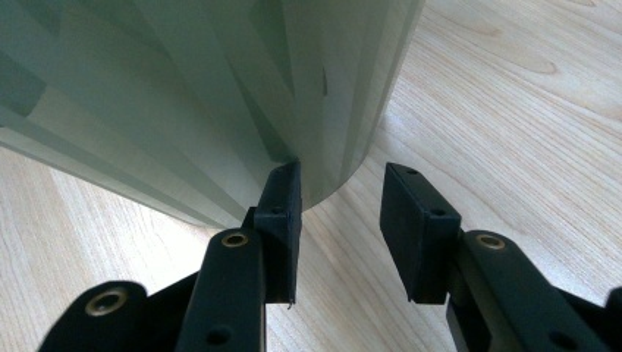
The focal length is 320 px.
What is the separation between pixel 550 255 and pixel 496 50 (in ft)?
0.414

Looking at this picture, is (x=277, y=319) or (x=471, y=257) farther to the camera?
(x=277, y=319)

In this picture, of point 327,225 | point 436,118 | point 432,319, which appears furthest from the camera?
point 436,118

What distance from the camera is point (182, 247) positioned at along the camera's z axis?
161mm

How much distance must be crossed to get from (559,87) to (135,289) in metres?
0.226

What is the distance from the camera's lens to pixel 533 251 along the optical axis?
145mm

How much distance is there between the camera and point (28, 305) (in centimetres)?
15.5

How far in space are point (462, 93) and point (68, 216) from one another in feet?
0.767

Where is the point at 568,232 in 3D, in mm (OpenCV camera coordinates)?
(120, 26, 147)

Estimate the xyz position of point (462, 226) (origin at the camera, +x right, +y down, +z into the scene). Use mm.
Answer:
(74, 24, 152)

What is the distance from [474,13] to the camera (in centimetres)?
21.1

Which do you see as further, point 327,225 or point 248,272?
point 327,225

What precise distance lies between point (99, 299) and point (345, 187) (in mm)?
125

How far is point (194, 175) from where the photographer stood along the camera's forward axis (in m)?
0.109

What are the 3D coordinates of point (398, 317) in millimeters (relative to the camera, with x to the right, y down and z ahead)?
(39, 62, 139)

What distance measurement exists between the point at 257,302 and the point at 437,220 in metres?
0.043

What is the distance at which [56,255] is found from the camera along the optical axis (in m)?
0.165

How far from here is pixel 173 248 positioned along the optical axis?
0.161 meters

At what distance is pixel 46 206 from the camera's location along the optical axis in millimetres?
178

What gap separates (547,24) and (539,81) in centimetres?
4.9

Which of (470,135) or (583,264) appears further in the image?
(470,135)

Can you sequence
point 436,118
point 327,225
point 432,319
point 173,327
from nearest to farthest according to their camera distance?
point 173,327 < point 432,319 < point 327,225 < point 436,118

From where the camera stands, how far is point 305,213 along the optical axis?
0.533 ft
